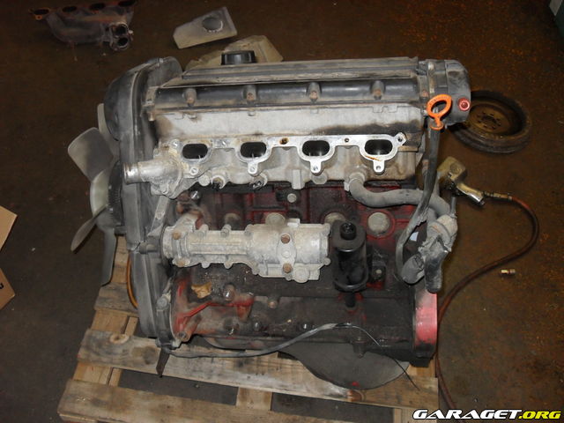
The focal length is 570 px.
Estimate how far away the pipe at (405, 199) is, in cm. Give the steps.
Endpoints: (348, 189), (449, 208)
Actual span ≈ 17.8 cm
Apparent span = sqrt((449 - 348)^2 + (208 - 189)^2) = 103 px
Distance from the camera = focal length * actual span / apparent span = 570 * 17.8 / 103 = 98.5 cm
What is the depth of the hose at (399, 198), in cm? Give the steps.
Endpoints: (348, 187), (450, 211)
Actual span ≈ 18.2 cm
Apparent span = sqrt((450 - 348)^2 + (211 - 187)^2) = 105 px
Distance from the camera = focal length * actual span / apparent span = 570 * 18.2 / 105 = 98.8 cm
